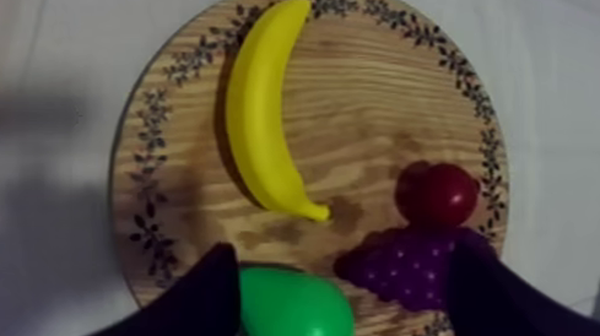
what depth is the pear located at (x=292, y=316) at
(Unit: millimeters)
Answer: 280 mm
Which is closer to the camera if you compare the surface at (x=1, y=75) and the board located at (x=356, y=97)?
Answer: The surface at (x=1, y=75)
depth from camera for the banana located at (x=261, y=103)
(Unit: millimeters)
Answer: 293 mm
What is the distance between the camera and the surface at (x=454, y=169)? (Unit: millimeters)
Answer: 345 mm
Please report the distance between the lens and the surface at (x=399, y=86). (Unit: millimeters)
Answer: 377 mm
